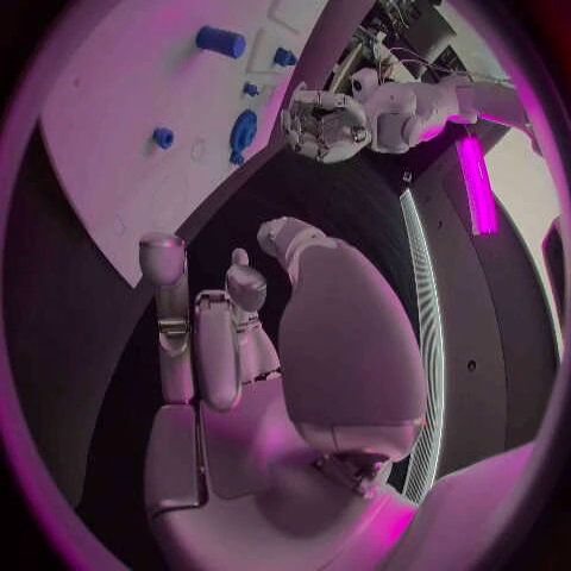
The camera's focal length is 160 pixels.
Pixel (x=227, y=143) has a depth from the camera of 208 millimeters.
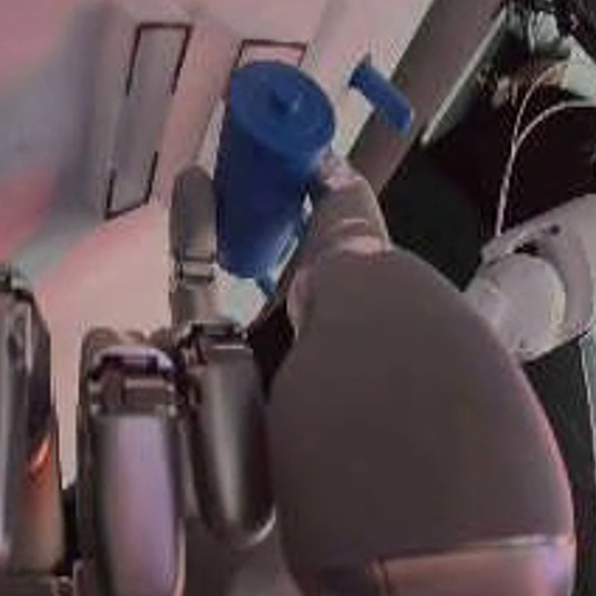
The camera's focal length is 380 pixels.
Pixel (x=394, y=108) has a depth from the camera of 208 millimeters.
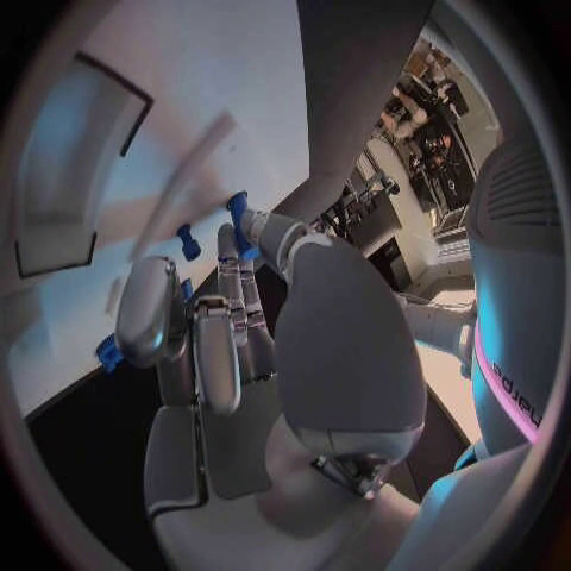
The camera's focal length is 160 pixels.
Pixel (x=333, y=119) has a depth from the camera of 127 millimeters.
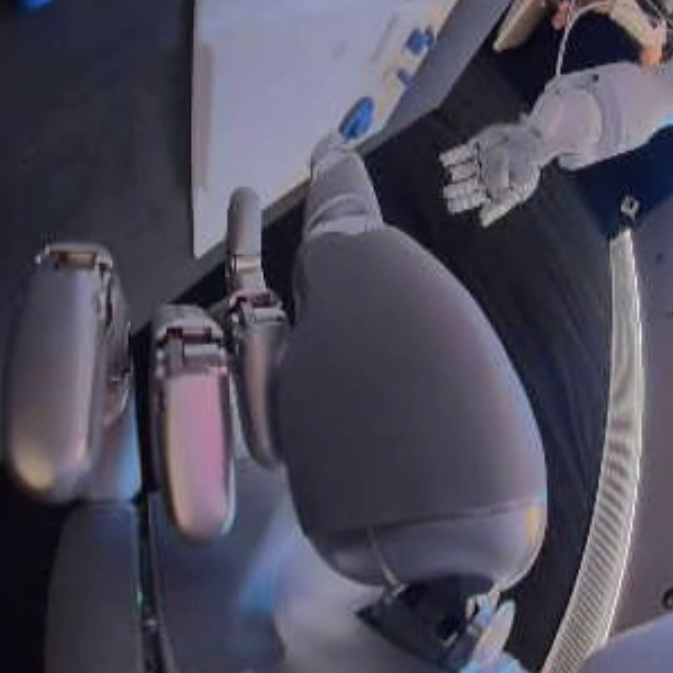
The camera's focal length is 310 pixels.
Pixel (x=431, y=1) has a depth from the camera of 243 millimeters.
